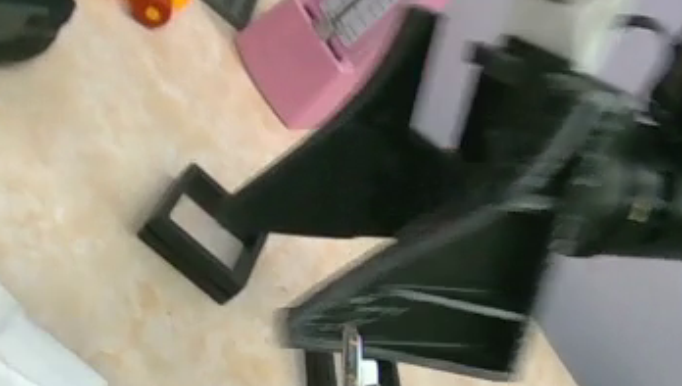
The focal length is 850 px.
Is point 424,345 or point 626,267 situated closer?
point 424,345

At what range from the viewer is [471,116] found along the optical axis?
349 millimetres

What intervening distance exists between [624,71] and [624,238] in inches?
21.00

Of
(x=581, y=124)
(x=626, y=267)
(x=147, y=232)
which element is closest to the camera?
(x=581, y=124)

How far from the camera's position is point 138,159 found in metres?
0.56

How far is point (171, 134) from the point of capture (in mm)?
597

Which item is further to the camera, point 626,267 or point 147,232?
point 626,267

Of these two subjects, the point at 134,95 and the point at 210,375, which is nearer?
the point at 210,375

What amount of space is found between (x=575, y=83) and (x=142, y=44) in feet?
1.39

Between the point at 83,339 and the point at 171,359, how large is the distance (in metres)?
0.05

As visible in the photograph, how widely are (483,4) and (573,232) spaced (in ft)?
2.13

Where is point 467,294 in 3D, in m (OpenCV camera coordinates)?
(0.042, 0.034, 0.276)

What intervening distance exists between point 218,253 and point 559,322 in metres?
0.47

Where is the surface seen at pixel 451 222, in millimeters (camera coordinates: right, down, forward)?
(35, 10, 268)

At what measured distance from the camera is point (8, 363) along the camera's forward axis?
15.49 inches

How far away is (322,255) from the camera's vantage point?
639mm

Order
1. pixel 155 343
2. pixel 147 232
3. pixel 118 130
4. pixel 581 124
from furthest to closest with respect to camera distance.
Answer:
pixel 118 130 → pixel 147 232 → pixel 155 343 → pixel 581 124

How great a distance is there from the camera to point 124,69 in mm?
604

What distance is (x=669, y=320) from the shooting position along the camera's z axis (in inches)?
32.72

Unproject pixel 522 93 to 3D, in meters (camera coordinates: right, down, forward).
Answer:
(0.067, -0.036, 0.315)

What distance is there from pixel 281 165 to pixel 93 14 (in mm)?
322

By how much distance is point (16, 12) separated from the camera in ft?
1.57

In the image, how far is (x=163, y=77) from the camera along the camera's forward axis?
2.059 ft
